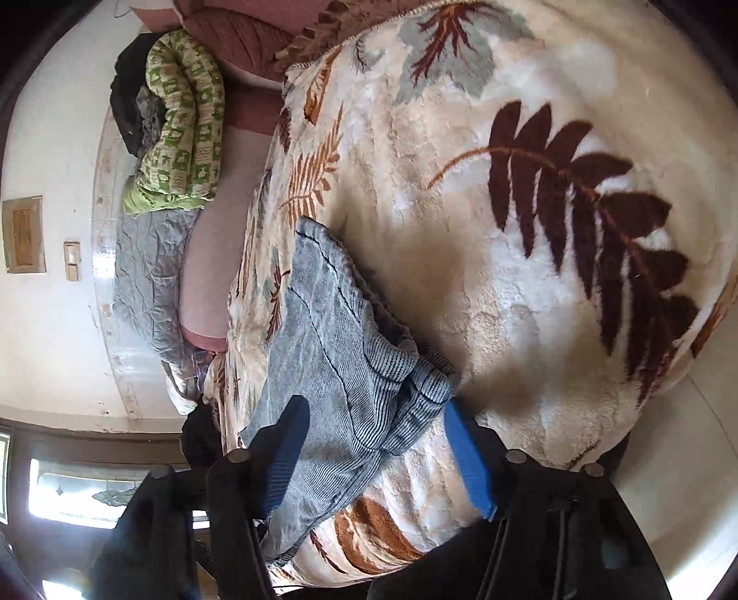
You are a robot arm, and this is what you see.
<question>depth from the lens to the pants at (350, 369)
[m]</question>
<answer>Approximately 0.149 metres.</answer>
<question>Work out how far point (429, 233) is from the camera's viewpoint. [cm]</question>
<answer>Maybe 12.9 centimetres.</answer>
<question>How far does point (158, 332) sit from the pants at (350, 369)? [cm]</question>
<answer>My estimate is 86.9 centimetres.</answer>
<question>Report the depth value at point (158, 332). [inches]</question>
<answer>It's 27.8 inches away.</answer>
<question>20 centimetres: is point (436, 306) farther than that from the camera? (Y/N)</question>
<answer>N</answer>
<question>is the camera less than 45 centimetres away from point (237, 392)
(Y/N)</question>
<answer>N</answer>
